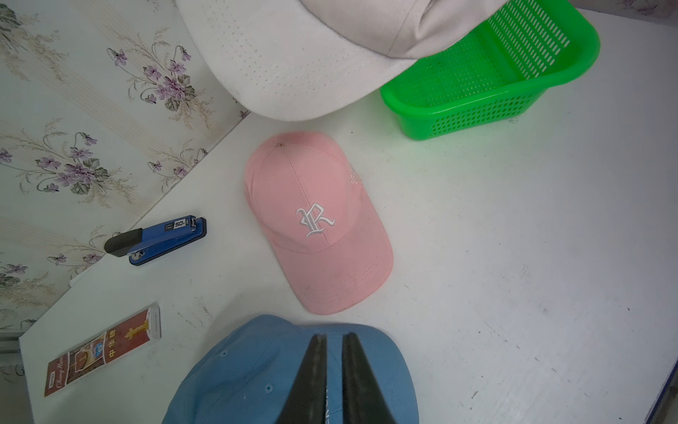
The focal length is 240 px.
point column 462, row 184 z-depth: 36 cm
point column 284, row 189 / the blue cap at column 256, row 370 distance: 19 cm
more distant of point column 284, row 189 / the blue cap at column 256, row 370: Point column 284, row 189
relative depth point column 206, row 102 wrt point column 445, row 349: 21 cm
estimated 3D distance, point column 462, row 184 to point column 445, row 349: 22 cm
